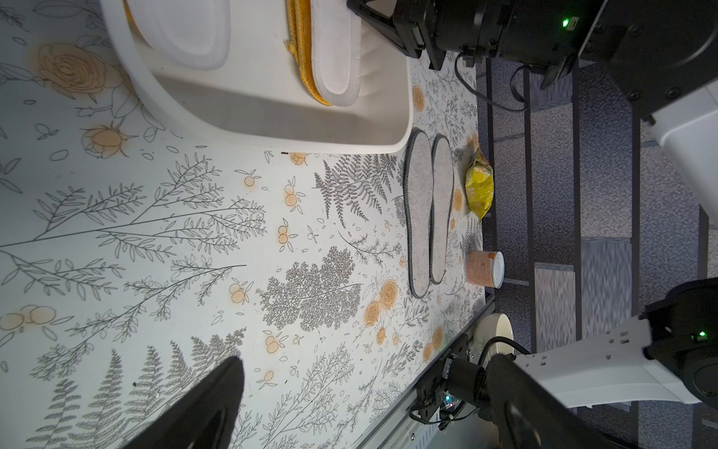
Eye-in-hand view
In the left-right direction, how far is the grey felt insole at pixel column 439, row 152 from the fingers, in centimeters? Reply in plain English.
Taken left-right from the claw, the grey felt insole at pixel column 439, row 152 is located 14.4 centimetres right.

Would the grey felt insole at pixel column 439, row 152 remain out ahead of the end effector after it moves 19 centimetres forward? Answer yes or no.
Yes.

